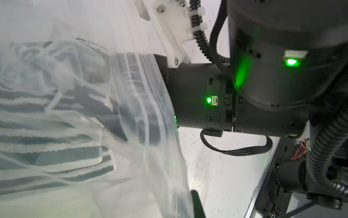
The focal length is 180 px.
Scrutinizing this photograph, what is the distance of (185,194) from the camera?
92 millimetres

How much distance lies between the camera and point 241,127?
0.133m

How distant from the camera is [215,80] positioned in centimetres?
13.7

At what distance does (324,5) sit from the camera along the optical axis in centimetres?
5.5

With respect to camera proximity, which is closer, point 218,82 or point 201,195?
point 218,82

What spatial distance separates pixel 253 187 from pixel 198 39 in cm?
35.9

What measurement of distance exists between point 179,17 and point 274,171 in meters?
0.386

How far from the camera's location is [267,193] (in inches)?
14.69

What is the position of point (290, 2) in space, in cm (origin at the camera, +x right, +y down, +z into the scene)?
(4.1, -3.5, 5.9)

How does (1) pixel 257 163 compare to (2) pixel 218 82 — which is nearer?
(2) pixel 218 82

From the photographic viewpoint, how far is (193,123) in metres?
0.153

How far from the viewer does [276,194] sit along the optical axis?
0.381 metres

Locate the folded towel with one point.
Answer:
(2,114)

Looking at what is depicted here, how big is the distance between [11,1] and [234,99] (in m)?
0.390

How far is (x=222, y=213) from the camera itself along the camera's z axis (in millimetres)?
341

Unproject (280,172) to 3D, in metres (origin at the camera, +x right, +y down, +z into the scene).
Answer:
(0.229, 0.125, 0.377)

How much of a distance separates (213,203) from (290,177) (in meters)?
0.165

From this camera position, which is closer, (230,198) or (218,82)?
(218,82)
